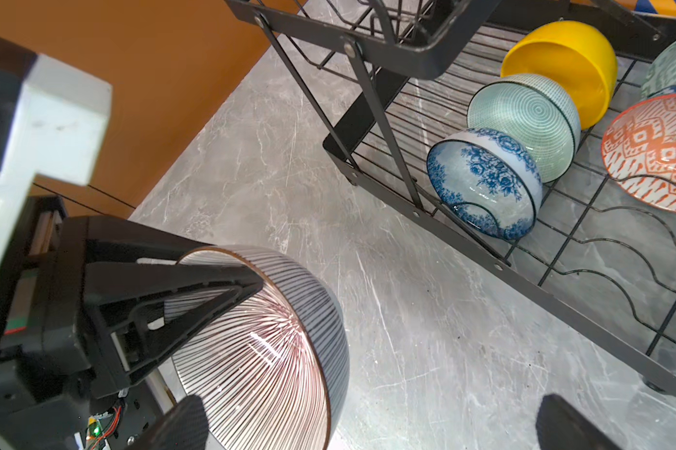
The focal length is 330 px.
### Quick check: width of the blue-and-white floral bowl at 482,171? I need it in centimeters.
Somewhere near 11.2 cm.

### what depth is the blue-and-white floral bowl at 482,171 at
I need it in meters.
The depth is 0.353 m.

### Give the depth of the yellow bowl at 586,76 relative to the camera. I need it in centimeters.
It's roughly 32.3 cm from the lens.

